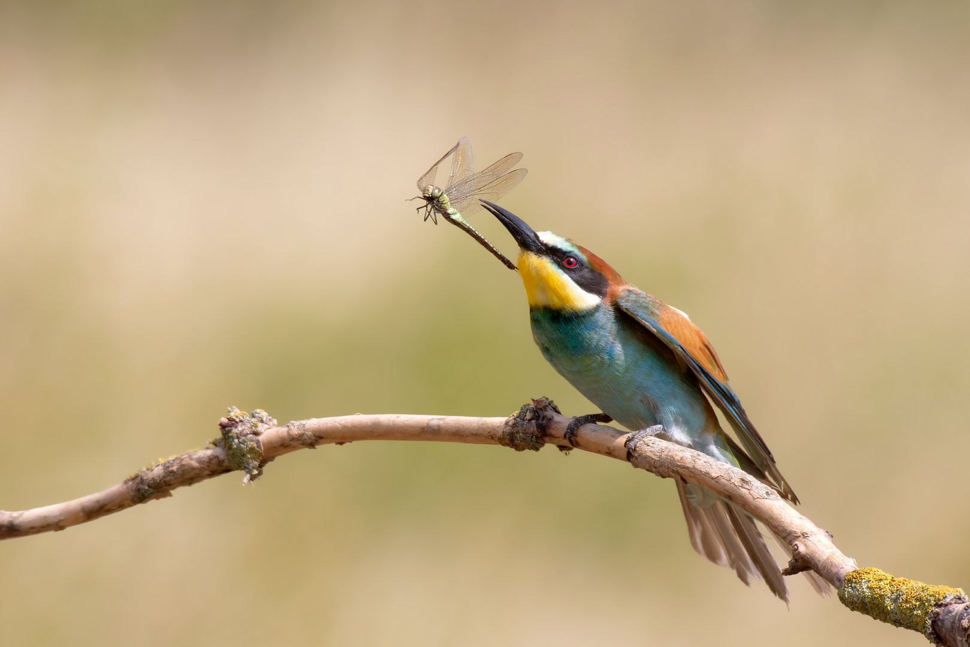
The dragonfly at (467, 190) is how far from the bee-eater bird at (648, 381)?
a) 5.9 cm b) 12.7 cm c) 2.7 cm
b)
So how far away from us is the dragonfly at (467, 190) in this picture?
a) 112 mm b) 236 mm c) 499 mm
c)
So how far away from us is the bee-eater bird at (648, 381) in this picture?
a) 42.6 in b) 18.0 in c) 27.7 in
b)
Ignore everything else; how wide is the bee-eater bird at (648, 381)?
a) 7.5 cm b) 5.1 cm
a)
